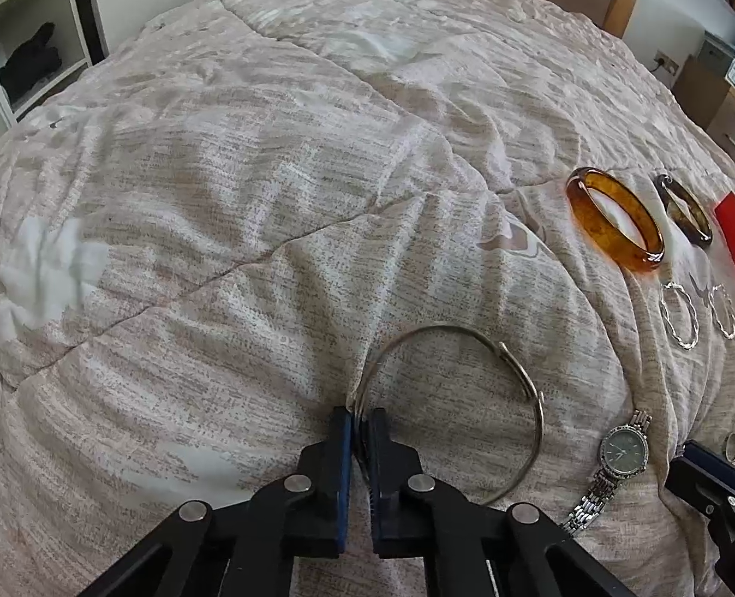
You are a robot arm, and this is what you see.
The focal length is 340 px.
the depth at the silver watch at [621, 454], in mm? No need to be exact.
96 mm

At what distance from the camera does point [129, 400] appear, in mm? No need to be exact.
85 mm

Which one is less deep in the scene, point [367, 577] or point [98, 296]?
point [367, 577]

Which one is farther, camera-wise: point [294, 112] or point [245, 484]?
point [294, 112]

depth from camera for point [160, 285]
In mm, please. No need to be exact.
105 mm

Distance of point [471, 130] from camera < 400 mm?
yep

